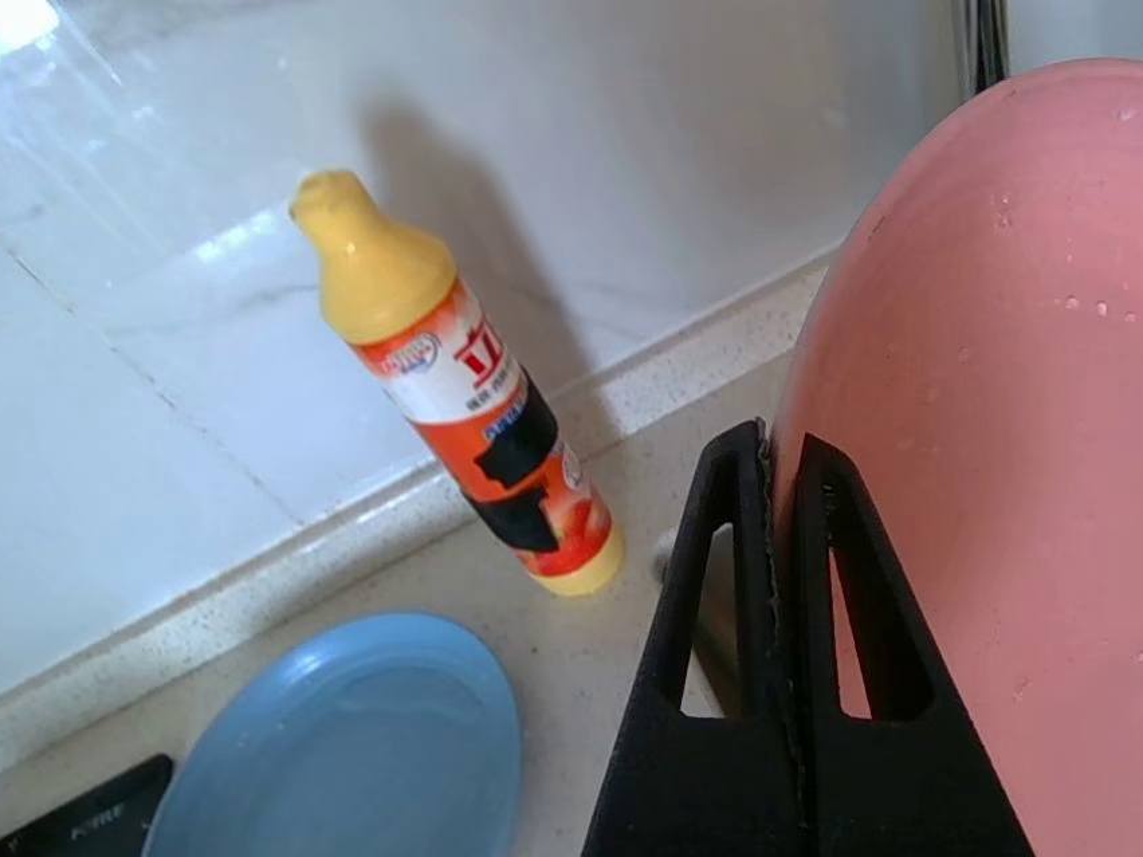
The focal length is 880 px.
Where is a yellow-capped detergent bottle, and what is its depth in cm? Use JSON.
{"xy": [464, 396], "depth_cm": 40.2}
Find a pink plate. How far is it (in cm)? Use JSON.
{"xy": [1130, 508], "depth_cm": 19.7}
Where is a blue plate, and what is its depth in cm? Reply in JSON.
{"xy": [336, 771], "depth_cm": 45.9}
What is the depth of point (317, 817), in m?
0.441
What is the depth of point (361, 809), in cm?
43.7
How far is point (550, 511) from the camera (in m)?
0.454
